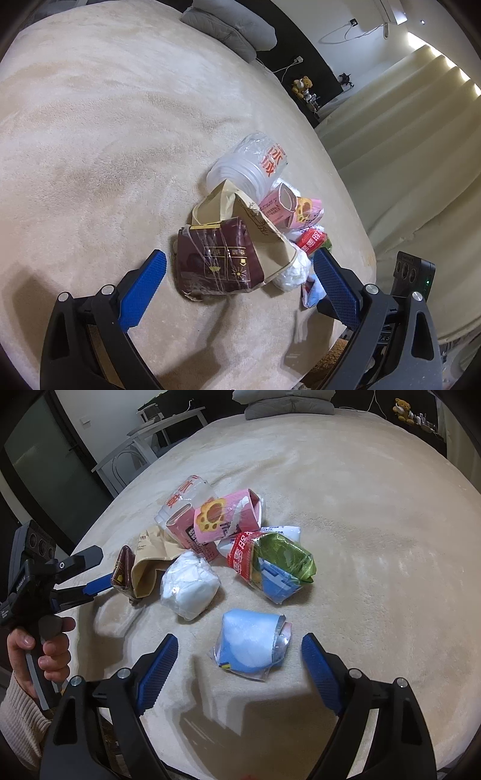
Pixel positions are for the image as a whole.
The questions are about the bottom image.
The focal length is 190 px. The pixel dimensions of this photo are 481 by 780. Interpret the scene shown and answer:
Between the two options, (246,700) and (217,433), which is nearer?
(246,700)

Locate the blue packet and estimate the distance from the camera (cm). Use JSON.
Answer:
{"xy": [250, 645], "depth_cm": 11.4}

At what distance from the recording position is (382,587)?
12.6cm

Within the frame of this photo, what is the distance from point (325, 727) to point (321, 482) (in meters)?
0.29

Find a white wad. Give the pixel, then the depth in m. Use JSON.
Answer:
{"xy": [189, 588], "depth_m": 0.140}

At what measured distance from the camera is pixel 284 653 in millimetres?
114

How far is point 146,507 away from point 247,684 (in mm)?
385

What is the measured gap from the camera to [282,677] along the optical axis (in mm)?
123

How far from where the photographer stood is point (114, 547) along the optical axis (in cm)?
28.5

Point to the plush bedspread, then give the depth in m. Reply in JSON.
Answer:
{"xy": [375, 576], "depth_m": 0.133}

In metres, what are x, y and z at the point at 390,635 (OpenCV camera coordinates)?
(0.120, 0.037, 0.105)

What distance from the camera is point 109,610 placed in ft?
0.69

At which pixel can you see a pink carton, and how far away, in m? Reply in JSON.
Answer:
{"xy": [217, 522], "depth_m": 0.153}

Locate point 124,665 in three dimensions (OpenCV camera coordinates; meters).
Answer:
(-0.133, 0.090, 0.172)

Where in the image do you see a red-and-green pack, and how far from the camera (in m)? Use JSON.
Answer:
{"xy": [274, 567], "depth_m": 0.127}

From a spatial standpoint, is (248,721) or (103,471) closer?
(248,721)

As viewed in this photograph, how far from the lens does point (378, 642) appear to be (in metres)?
0.11

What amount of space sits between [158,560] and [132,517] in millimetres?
269

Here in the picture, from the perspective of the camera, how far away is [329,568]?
151mm

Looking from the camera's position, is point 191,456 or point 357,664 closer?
point 357,664

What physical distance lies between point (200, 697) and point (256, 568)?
0.386ft

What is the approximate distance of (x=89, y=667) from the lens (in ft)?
0.60
